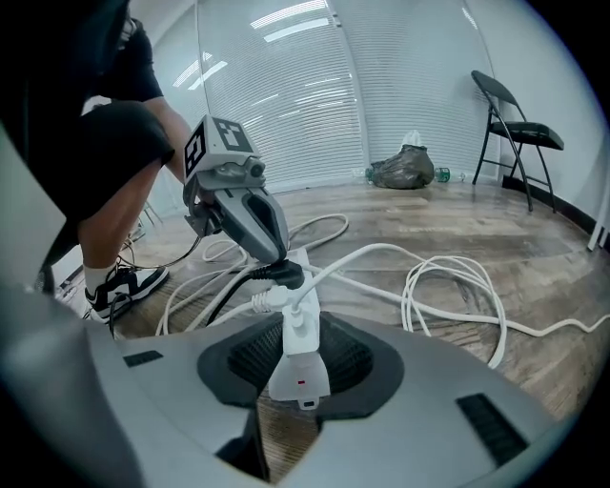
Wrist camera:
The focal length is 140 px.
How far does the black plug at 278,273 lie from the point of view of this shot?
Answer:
Around 163 mm.
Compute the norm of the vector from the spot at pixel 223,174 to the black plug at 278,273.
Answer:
Around 133 mm.
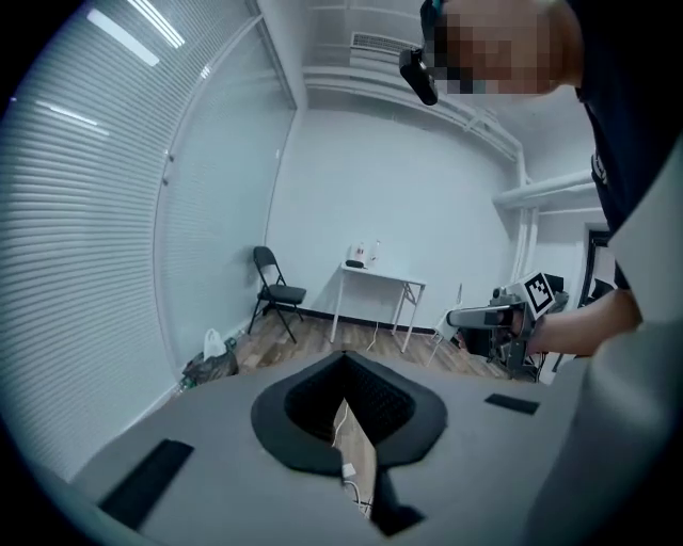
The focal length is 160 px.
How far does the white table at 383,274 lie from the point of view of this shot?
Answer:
Around 1301 mm.
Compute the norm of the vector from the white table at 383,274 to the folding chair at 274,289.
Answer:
Around 1039 mm.
